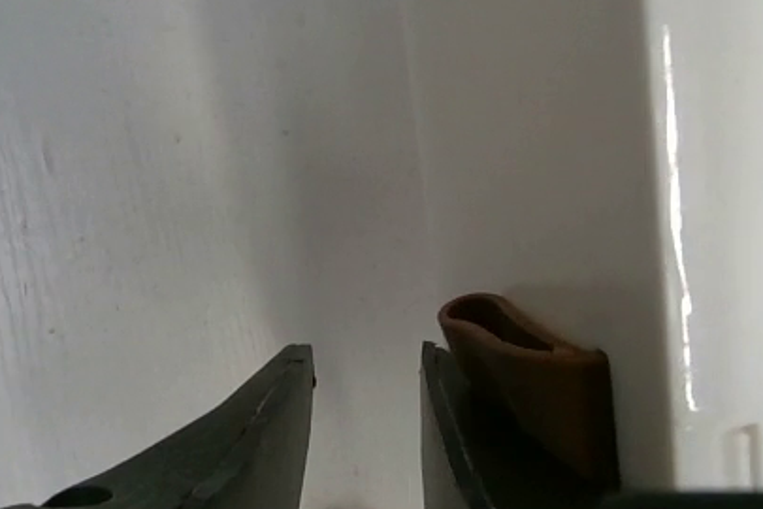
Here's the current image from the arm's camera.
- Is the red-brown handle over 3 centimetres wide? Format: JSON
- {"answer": false}
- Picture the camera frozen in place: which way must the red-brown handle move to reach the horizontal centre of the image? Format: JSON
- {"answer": "left"}
